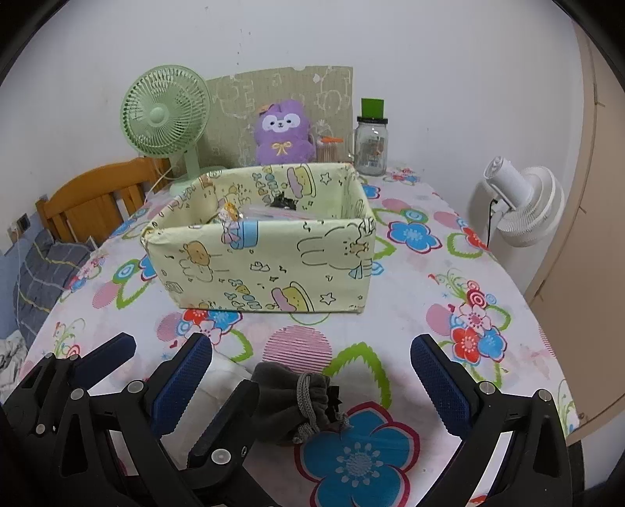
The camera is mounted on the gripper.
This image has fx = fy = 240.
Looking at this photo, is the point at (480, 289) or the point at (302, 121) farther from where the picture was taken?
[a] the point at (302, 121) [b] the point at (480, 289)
[a]
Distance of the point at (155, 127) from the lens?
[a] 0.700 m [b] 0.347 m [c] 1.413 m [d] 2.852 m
[b]
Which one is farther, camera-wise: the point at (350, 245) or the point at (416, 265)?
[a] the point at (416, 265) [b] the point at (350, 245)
[a]
